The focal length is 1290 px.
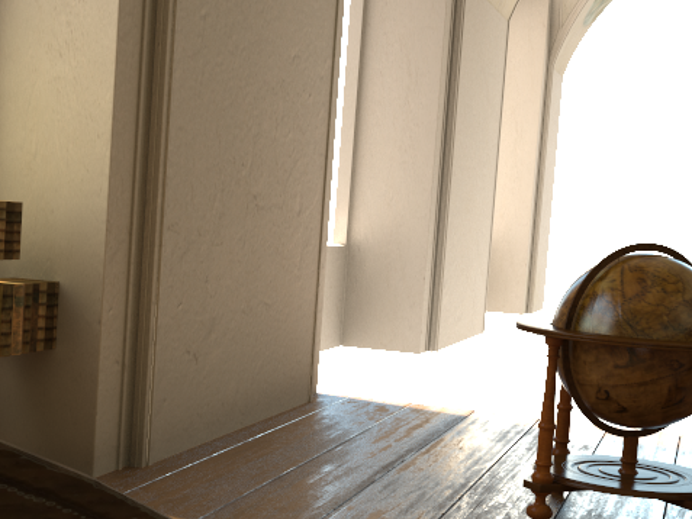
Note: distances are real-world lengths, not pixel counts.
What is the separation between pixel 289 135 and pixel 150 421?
9.03ft

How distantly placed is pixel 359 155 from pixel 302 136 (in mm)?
5061

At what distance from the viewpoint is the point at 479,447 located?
859 centimetres

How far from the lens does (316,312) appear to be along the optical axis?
10.0 metres

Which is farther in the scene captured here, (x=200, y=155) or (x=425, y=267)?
(x=425, y=267)

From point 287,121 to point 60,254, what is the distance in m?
2.74

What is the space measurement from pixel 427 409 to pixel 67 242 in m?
4.20

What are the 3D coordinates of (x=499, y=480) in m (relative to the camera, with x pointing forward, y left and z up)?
(7.54, -0.90, -1.29)

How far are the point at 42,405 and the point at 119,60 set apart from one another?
187cm

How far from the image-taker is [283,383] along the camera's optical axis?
30.9 ft

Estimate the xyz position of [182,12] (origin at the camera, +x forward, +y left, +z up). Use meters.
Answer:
(7.17, 0.91, 1.37)

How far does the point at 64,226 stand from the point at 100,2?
1178mm

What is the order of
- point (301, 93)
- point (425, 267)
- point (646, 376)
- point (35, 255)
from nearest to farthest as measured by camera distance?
1. point (646, 376)
2. point (35, 255)
3. point (301, 93)
4. point (425, 267)

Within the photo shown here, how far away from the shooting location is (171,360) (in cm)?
738

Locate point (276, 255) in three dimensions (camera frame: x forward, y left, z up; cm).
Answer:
(903, 49, 2)

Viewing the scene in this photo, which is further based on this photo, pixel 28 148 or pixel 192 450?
pixel 192 450

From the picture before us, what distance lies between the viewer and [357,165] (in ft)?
47.4

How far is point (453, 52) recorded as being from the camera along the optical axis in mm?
14539

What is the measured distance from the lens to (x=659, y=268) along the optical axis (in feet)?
21.4

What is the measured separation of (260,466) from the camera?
7387 mm

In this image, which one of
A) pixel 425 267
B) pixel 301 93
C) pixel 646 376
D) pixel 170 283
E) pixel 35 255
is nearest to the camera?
pixel 646 376

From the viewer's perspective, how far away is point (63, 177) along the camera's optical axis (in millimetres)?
6718

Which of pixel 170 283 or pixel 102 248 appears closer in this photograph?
pixel 102 248
